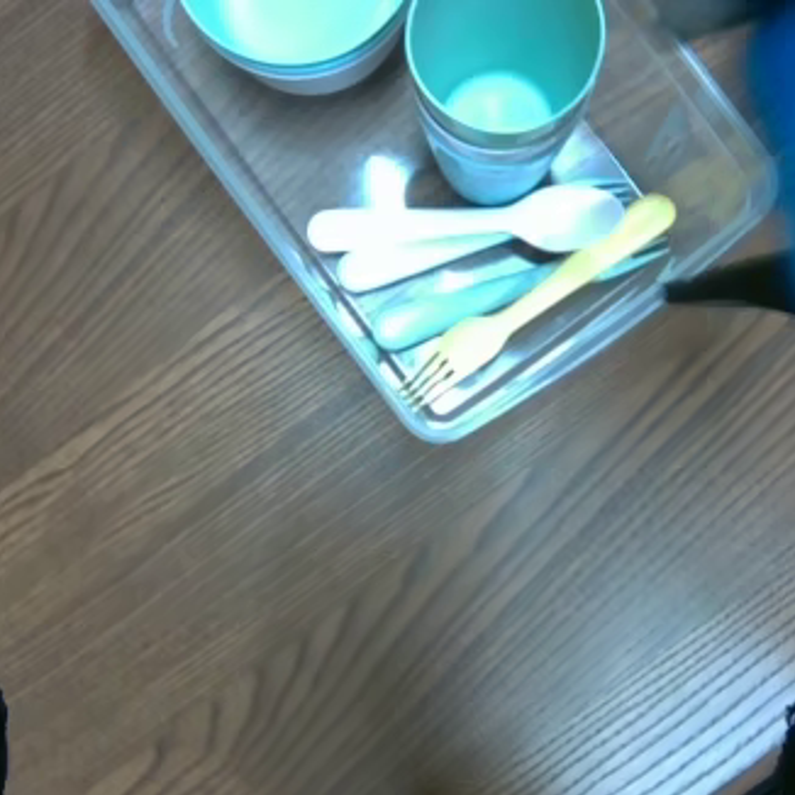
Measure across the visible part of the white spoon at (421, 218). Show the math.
Physical span ~ 16.0 cm
Edges: (310, 220), (620, 217)
Apparent span = sqrt((620 - 310)**2 + (220 - 217)**2) = 310 px
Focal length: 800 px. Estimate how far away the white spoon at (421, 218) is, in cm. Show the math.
Distance from the camera = focal length * physical span / apparent span = 800 * 16.0 / 310 = 41.3 cm
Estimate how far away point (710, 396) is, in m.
0.42
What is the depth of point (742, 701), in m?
0.41
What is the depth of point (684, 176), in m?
0.42
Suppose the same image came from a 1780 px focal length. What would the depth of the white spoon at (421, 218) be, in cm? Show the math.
Distance from the camera = focal length * physical span / apparent span = 1780 * 16.0 / 310 = 91.9 cm
